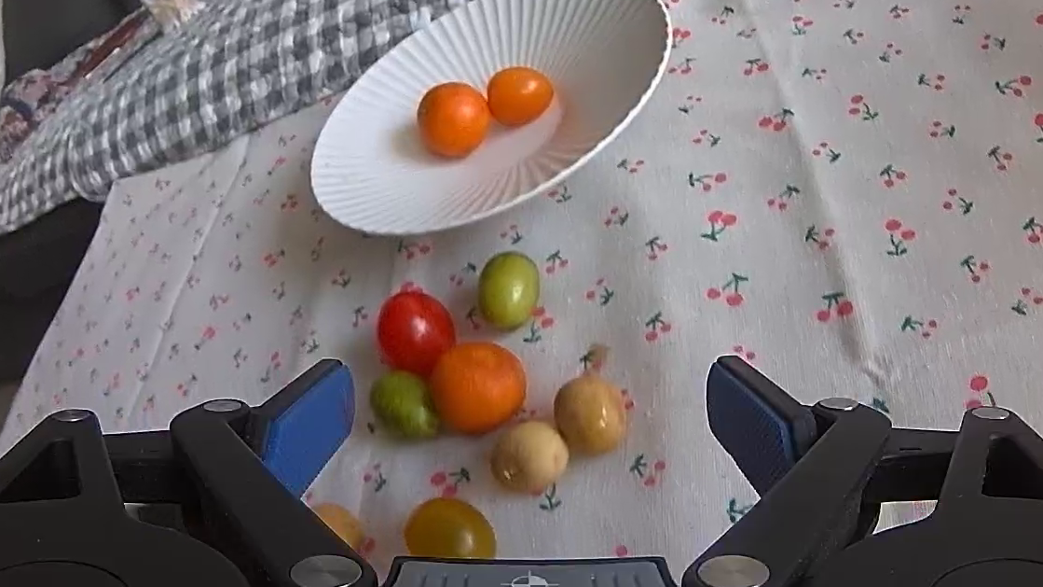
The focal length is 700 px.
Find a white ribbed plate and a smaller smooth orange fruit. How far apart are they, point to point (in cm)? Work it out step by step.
White ribbed plate: at (595, 34), depth ≈ 39.4 cm
Smaller smooth orange fruit: at (522, 93), depth ≈ 38.3 cm
Difference in the image plane ≈ 5.5 cm
Depth difference = 39.4 - 38.3 = 1.1 cm
Distance = sqrt(difference in the image plane^2 + depth difference^2) = sqrt(5.5^2 + 1.1^2) = 5.6 cm
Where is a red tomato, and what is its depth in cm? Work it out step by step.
Location: (414, 333)
Edges: (387, 362), (437, 301)
Size in the image = sqrt((437 - 387)^2 + (362 - 301)^2) = 79 px
True size ≈ 3.4 cm
Distance = focal length * true size / size in the image = 700 * 3.4 / 79 = 30.1 cm
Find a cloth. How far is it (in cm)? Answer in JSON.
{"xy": [921, 169], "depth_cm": 26.0}
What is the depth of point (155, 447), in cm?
8.2
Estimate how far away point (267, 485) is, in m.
0.072
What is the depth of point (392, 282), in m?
0.351
